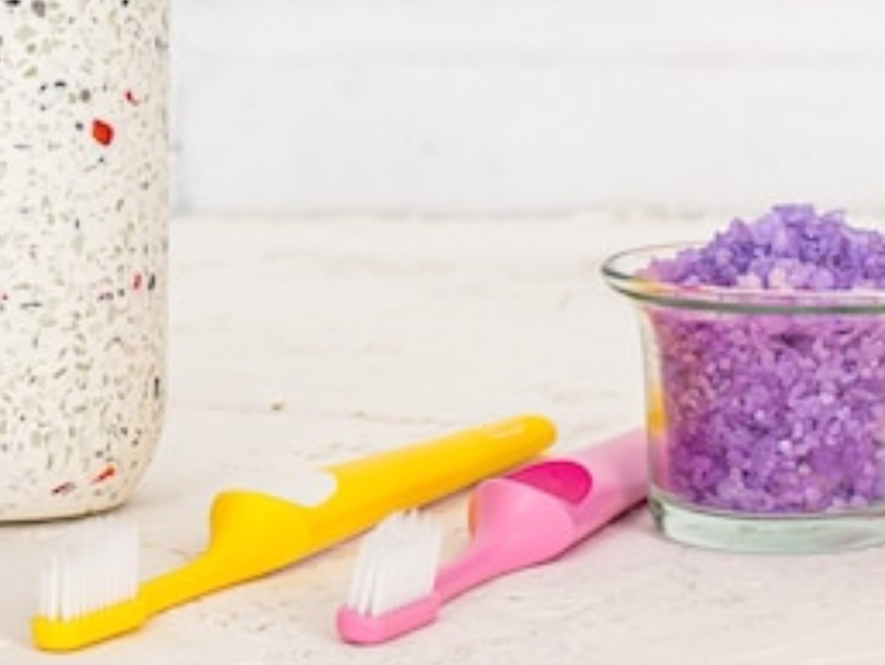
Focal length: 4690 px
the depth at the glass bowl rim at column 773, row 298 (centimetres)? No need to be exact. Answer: Roughly 83cm.
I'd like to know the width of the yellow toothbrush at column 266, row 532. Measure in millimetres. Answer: I'd put it at 15mm.
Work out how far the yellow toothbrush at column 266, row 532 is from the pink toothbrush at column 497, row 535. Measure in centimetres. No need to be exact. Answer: 4cm or so.
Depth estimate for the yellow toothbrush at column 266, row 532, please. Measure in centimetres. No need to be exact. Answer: About 83cm.
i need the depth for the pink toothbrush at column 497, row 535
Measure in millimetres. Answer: 835mm or so.
